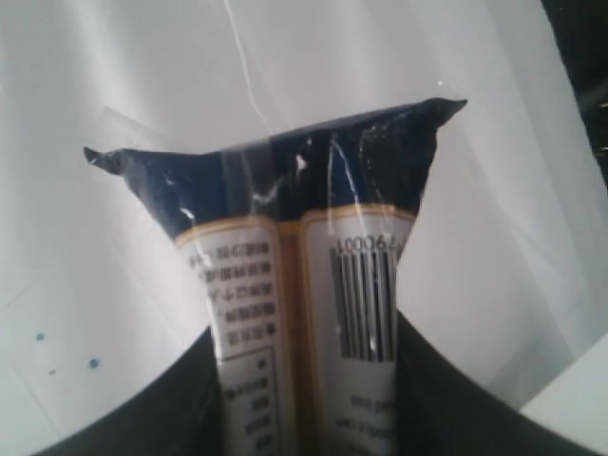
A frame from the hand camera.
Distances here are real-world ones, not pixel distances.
Query: Compute the norm of the vector from pixel (321, 301) to pixel (372, 424).
Result: 2.2 centimeters
Query: For this image, determine the depth of pixel (437, 423).
Result: 6.4 centimeters
Query: What's the straight distance from pixel (216, 426) over to pixel (437, 423)?
Result: 3.0 centimeters
Query: Distance of pixel (238, 399) relative to pixel (221, 436)?
Result: 1.1 centimeters
Query: what is distance of pixel (372, 424) to the camera
Result: 7.0 centimeters
